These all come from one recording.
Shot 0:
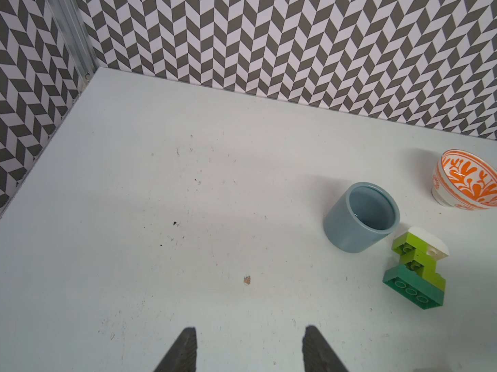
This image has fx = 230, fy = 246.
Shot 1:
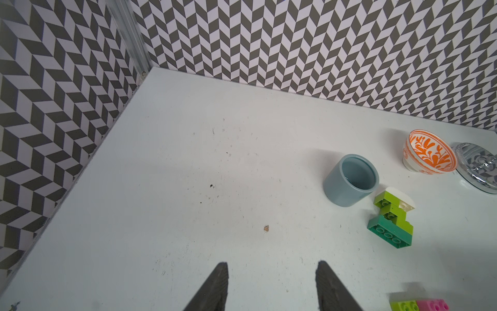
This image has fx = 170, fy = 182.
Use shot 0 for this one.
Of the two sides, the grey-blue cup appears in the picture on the right.
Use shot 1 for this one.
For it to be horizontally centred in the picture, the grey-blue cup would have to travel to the left.
